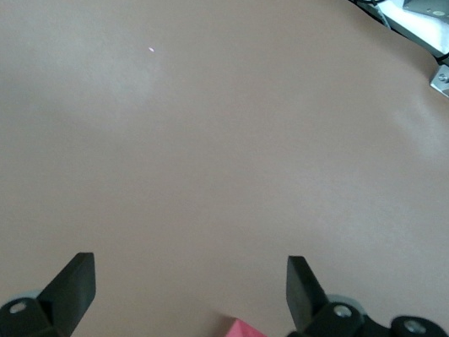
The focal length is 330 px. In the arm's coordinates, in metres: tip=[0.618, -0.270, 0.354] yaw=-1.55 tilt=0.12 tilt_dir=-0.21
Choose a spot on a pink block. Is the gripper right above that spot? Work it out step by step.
Pink block: pixel (241, 335)
Spot straight below the gripper: (200, 193)
Gap right in the picture ~ 0.059 m
Gap up in the picture ~ -0.208 m
Picture right, in the arm's axes = (cos(yaw), sin(yaw)) = (cos(-1.55), sin(-1.55)) = (0.021, -1.000)
Picture up, in the arm's axes = (-sin(yaw), cos(yaw)) = (1.000, 0.021)
Move = gap right * picture right + gap up * picture up = 0.059 * (0.021, -1.000) + (-0.208) * (1.000, 0.021) = (-0.207, -0.063) m
Goal = tip + move = (0.618, -0.270) + (-0.207, -0.063) = (0.411, -0.333) m
Distance to move = sqrt((-0.207)**2 + (-0.063)**2) = 0.216 m
Lined up (within 0.02 m)? 0.216 >= 0.02, so no
